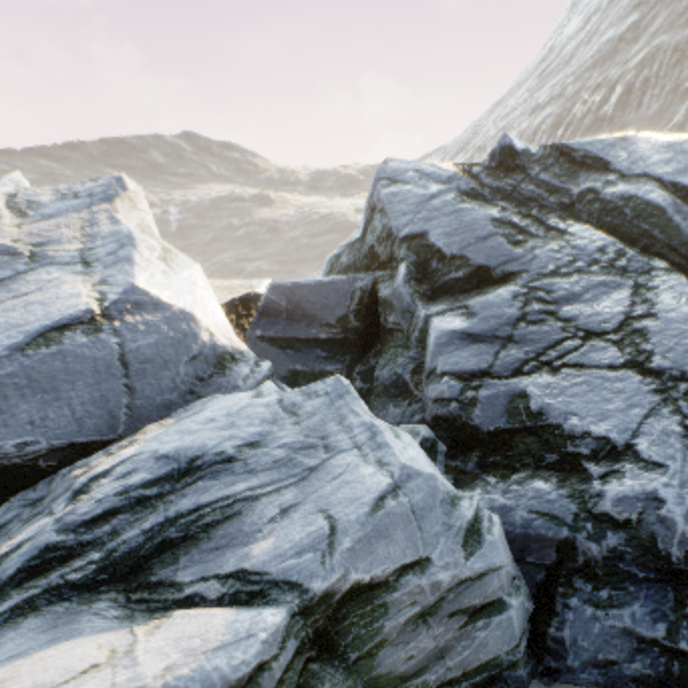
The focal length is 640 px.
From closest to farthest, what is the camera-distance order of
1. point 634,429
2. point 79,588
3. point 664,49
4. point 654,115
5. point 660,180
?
point 79,588, point 634,429, point 660,180, point 654,115, point 664,49

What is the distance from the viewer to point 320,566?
18.6 feet

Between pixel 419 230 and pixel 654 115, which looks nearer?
pixel 419 230

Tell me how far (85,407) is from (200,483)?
9.62 feet

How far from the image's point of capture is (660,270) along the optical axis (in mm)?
10133

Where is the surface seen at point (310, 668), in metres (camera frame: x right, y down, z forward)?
(-0.29, 2.90, 5.50)

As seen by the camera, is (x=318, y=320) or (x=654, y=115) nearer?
(x=318, y=320)

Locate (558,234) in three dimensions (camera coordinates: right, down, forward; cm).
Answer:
(394, -196, 1166)

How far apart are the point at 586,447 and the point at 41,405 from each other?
7.28 meters

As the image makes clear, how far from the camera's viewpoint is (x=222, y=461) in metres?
7.73

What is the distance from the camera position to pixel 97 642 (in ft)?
18.5

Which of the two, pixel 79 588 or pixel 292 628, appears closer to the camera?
pixel 292 628

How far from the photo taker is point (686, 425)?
7.53 m

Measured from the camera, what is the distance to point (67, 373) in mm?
9728

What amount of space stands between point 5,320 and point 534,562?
848cm

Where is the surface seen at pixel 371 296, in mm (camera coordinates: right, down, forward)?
(647, -905, 13645)

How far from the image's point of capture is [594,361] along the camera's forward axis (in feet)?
28.8

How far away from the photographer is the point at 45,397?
9420 mm

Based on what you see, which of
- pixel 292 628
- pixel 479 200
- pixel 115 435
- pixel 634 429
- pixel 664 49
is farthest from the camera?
pixel 664 49

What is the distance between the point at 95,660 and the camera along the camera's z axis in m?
5.31

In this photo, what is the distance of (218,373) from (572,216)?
7378 millimetres

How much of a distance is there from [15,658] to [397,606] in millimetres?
3371

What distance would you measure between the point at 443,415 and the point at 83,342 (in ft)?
17.3
